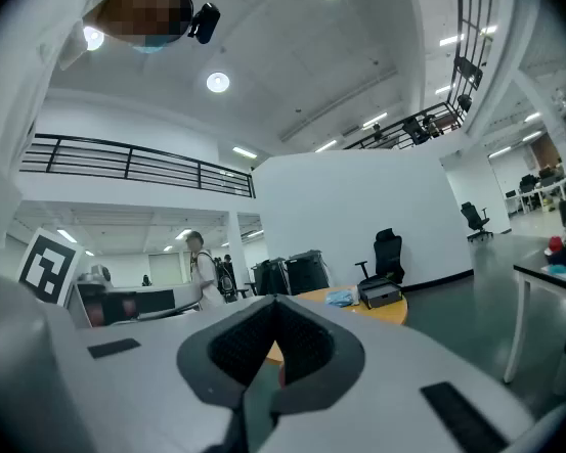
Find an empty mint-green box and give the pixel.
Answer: The camera can't see the empty mint-green box from here.
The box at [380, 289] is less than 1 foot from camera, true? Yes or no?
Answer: No
